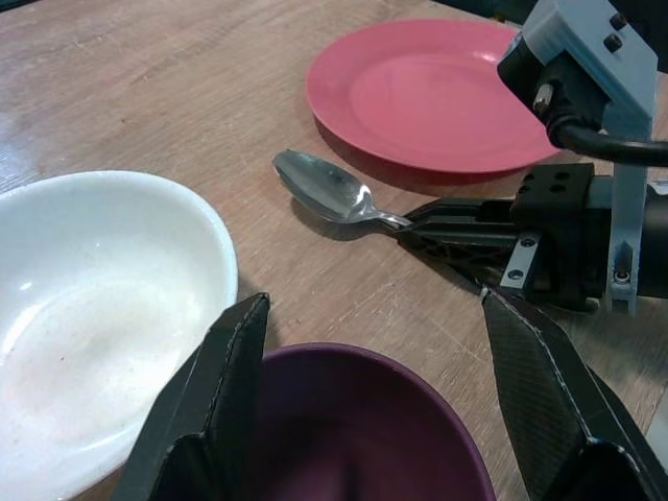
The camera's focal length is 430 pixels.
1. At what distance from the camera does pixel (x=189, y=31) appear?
429 mm.
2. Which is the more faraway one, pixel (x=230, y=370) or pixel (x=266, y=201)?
Pixel (x=266, y=201).
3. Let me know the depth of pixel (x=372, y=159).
296 mm.
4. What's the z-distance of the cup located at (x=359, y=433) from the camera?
166 mm.
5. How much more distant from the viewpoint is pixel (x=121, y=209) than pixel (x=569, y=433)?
155 mm.
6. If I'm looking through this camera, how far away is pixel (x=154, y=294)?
220 mm.
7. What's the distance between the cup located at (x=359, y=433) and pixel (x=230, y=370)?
107 mm.
